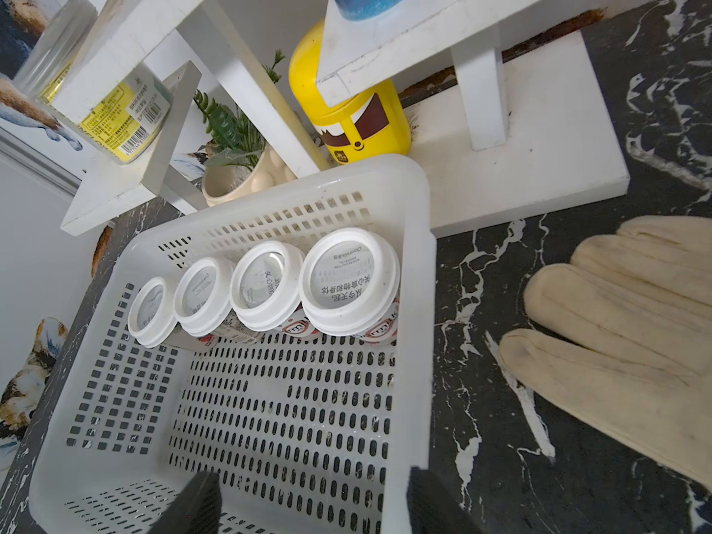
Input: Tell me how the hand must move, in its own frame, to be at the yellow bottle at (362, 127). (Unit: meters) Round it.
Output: Right 0.04m, up 0.08m, forward 0.24m
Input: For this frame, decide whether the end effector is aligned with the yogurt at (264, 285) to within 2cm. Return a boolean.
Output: False
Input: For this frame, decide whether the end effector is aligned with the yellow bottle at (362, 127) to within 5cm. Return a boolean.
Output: False
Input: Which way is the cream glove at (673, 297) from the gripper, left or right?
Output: Right
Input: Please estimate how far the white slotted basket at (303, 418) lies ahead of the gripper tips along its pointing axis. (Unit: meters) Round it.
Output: 0.15m
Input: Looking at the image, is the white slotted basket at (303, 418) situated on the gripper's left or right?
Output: Left
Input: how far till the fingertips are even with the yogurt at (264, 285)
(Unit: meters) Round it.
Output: 0.18m
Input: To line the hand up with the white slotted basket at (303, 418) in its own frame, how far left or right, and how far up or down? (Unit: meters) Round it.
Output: Left 0.01m, down 0.13m
